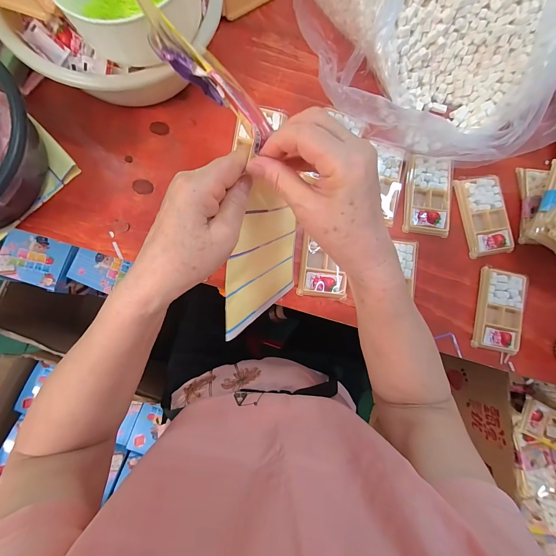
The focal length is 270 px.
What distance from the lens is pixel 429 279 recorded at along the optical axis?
0.44m

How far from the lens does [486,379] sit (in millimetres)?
613

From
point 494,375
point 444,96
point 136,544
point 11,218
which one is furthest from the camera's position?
point 494,375

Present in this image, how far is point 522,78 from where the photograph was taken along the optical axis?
438 millimetres

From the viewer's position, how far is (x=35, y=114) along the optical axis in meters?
0.40

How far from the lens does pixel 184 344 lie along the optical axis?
23.47 inches

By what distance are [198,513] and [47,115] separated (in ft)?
1.81

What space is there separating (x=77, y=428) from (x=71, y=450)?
0.076 feet

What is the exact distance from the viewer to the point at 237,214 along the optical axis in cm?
21.3

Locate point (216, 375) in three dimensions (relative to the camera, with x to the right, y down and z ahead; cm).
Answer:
(-10.2, 16.3, 45.3)

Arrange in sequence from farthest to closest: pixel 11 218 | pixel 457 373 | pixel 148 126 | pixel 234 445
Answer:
pixel 457 373, pixel 148 126, pixel 11 218, pixel 234 445

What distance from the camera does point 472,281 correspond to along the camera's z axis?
0.46 metres

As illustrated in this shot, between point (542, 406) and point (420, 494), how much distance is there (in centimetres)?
55.3

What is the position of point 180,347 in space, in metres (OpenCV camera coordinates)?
(-0.212, 0.151, 0.591)

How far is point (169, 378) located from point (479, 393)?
0.70m

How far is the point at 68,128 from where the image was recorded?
0.41 meters

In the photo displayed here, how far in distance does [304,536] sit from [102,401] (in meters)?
0.20

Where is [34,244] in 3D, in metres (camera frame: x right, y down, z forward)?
(-0.579, -0.080, 0.643)

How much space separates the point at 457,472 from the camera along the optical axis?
0.23 metres

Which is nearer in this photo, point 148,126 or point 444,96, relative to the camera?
point 148,126

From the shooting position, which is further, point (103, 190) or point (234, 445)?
point (103, 190)

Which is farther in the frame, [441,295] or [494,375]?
[494,375]

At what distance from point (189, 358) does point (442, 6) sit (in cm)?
76.0
